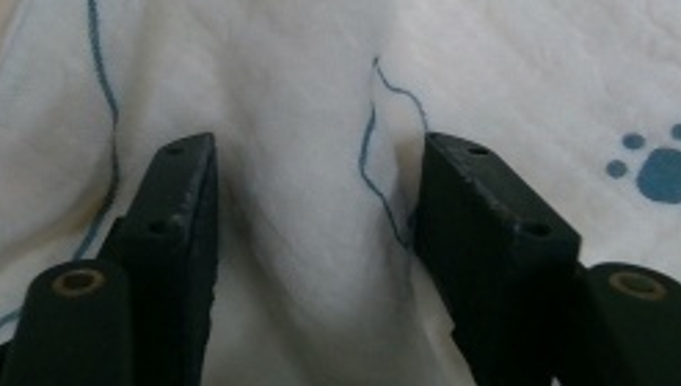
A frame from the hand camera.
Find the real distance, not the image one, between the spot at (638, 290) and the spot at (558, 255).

0.3 in.

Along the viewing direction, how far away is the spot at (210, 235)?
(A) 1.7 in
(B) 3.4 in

(B)

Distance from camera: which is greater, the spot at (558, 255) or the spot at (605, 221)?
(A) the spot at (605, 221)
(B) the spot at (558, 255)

(A)

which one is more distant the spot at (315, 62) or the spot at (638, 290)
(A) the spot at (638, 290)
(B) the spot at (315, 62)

(B)

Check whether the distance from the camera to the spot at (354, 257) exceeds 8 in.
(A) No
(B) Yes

(A)

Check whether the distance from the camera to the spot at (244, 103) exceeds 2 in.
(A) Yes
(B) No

(A)

